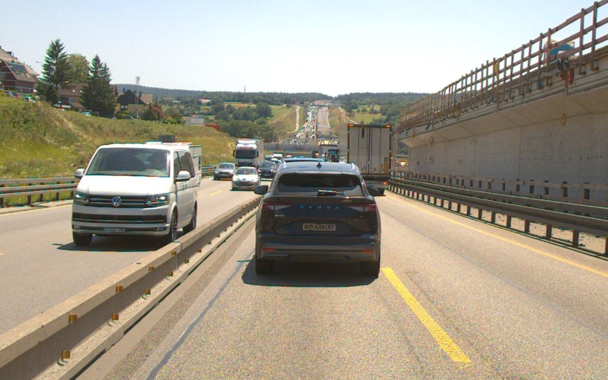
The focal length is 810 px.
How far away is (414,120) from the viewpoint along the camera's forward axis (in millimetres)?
64703

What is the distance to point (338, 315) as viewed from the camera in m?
8.60

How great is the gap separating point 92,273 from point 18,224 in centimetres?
1027

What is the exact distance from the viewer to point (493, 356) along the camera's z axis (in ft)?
22.3

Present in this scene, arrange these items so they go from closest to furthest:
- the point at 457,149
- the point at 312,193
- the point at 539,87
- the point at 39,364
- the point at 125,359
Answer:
the point at 39,364
the point at 125,359
the point at 312,193
the point at 539,87
the point at 457,149

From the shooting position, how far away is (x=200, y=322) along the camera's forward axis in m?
8.01

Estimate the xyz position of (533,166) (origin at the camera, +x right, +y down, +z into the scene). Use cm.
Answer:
(989, -95, 3486)

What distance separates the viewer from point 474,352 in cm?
697

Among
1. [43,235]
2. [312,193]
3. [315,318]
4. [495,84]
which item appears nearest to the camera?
[315,318]

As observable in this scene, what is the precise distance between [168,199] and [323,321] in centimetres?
847

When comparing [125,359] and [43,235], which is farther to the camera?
[43,235]

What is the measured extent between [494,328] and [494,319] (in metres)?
0.56

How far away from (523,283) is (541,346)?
420 cm

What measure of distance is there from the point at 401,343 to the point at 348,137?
40120 millimetres

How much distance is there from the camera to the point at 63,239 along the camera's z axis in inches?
661

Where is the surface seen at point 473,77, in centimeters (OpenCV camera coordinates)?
(890, -565, 4244)

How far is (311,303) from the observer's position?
9.34m

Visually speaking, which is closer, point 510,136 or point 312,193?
point 312,193

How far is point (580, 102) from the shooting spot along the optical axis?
26751 mm

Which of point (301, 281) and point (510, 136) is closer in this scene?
point (301, 281)

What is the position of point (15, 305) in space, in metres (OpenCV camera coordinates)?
(-3.16, 1.21, 9.05)

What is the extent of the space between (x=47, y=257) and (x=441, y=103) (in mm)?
41368

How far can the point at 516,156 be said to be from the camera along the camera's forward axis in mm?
37804
